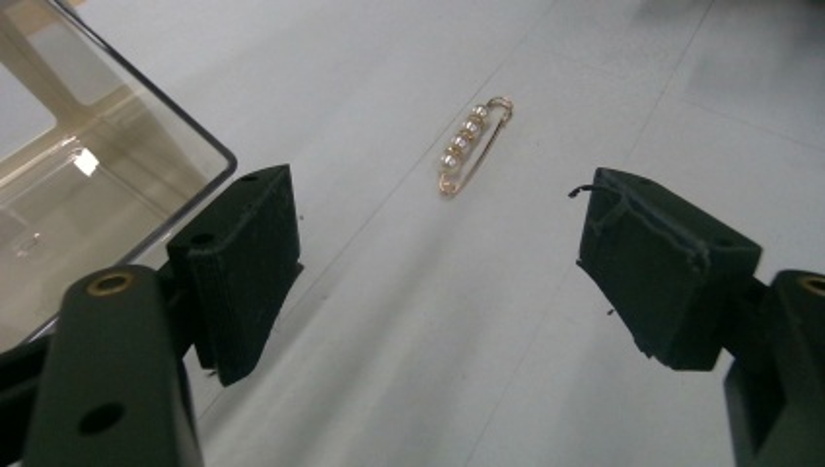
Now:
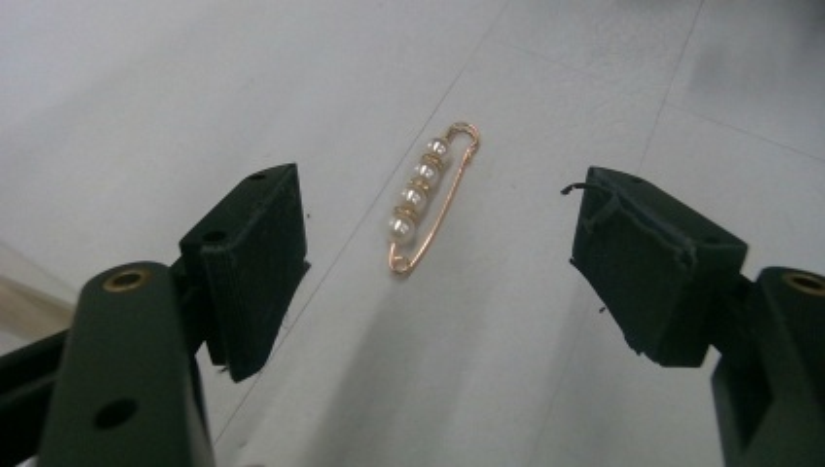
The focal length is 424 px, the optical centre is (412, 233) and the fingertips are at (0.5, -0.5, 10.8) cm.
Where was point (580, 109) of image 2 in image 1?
[594, 95]
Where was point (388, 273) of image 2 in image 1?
[439, 193]
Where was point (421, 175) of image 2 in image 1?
[467, 128]
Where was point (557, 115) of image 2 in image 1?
[575, 98]
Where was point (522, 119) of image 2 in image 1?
[547, 99]
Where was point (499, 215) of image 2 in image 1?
[525, 161]
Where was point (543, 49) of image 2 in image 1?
[567, 52]
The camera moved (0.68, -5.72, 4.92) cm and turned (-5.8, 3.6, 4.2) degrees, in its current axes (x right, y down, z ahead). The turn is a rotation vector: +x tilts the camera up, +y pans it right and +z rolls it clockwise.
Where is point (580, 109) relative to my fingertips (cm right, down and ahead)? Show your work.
In image 1: (594, 95)
Lens distortion: small
Corrected for the turn = (594, 95) rotated by (5.8, -3.6, -4.2) degrees = (558, 37)
Shift in y = 37 - 109 = -72 px
Pixels from centre = 37 - 233 = -196 px
Depth = (focal length * move down - pixels from centre * move ahead) / shift = (424 * (-5.72) - (-196) * 4.92) / (-72) = (-2425.28 - (-964.32)) / (-72) = -1460.96 / (-72) = 20.3 cm
Right of the camera = (x - centre x) * depth / focal length = (580 - 412) * 20.3 / 424 = 8.0 cm
Down from the camera = (y - centre y) * depth / focal length = (109 - 233) * 20.3 / 424 = -5.9 cm
From the fingertips = (right, down, depth) - fingertips = (8.0, -5.9, 20.3) - (0.5, -0.5, 10.8) = (7.5, -5.4, 9.5) cm
Between the fingers? no
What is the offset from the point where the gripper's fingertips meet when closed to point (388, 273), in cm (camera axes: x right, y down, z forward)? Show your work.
In image 1: (439, 193)
Lens distortion: small
Corrected for the turn = (439, 193) rotated by (5.8, -3.6, -4.2) degrees = (408, 148)
Shift in y = 148 - 273 = -125 px
Pixels from centre = 148 - 233 = -85 px
Depth = (focal length * move down - pixels from centre * move ahead) / shift = (424 * (-5.72) - (-85) * 4.92) / (-125) = (-2425.28 - (-418.2)) / (-125) = -2007.08 / (-125) = 16.1 cm
Right of the camera = (x - centre x) * depth / focal length = (388 - 412) * 16.1 / 424 = -0.9 cm
Down from the camera = (y - centre y) * depth / focal length = (273 - 233) * 16.1 / 424 = 1.5 cm
From the fingertips = (right, down, depth) - fingertips = (-0.9, 1.5, 16.1) - (0.5, -0.5, 10.8) = (-1.4, 2.0, 5.3) cm
Between the fingers? no
